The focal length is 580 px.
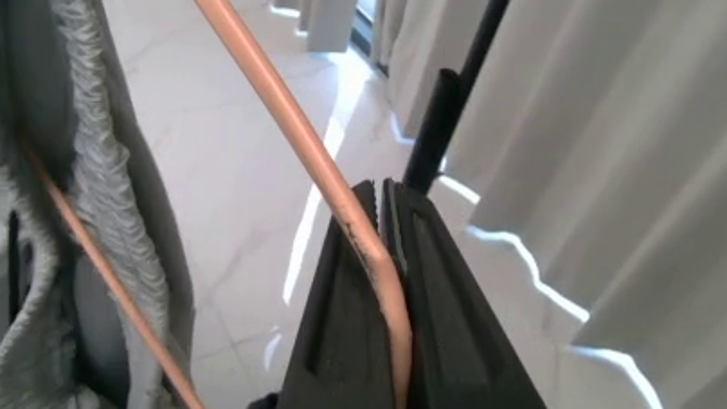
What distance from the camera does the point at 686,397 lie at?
126.2 centimetres

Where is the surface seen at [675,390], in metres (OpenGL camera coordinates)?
(0.682, -0.407, -1.294)

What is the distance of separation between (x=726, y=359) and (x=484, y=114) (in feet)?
2.610

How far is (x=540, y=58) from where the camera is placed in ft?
4.580

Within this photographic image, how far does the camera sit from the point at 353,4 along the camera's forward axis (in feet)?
6.576

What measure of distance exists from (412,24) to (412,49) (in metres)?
0.075

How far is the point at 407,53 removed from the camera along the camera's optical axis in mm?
1823

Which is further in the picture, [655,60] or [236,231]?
[236,231]

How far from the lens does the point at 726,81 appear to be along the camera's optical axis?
1.074 metres

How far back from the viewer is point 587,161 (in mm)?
1391

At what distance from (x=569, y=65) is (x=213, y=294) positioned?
3.121ft

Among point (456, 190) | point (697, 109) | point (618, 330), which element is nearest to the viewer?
point (697, 109)

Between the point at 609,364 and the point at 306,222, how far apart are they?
2.690 feet

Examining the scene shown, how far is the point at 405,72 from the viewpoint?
184.4cm

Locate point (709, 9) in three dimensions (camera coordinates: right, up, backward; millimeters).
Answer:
(616, 347, -1069)

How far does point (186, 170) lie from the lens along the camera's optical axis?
157.3cm

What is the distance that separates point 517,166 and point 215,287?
0.808m

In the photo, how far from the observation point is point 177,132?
5.479ft

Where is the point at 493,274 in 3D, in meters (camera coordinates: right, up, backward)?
(0.343, -0.186, -1.558)

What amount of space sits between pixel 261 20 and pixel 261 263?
1.174 metres

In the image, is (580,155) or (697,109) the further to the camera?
(580,155)

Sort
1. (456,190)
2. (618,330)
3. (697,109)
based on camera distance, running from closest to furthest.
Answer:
1. (697,109)
2. (618,330)
3. (456,190)

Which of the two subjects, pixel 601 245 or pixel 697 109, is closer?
pixel 697 109
